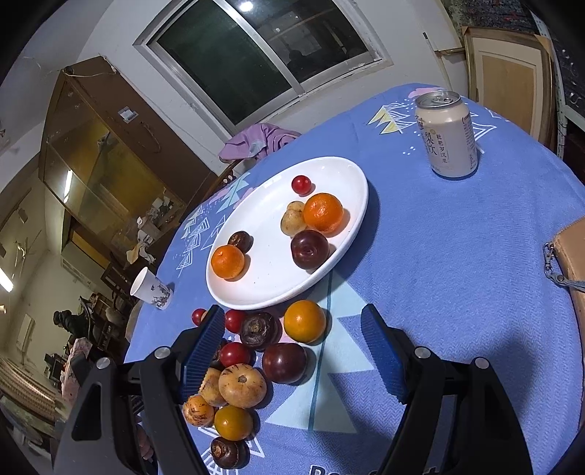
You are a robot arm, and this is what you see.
[request] Say the depth of point (367, 272). A rough figure will do.
[reply] 8 inches.
[request] I want to know how far point (279, 206) is from the camera. A rough figure will do.
[reply] 15 inches.
[request] Does point (150, 348) sit beyond the 9.8 inches mark from the camera? Return a boolean.
[reply] True
[request] If I'm looking through this camera, how far away is point (146, 245)? A rough figure will do.
[reply] 53 inches.
[request] Looking at this photo, what's the depth of point (406, 145)? A rough figure will do.
[reply] 11 inches.
[request] From the camera's viewpoint, is point (426, 202) closer in than point (269, 420)? Return a boolean.
[reply] False
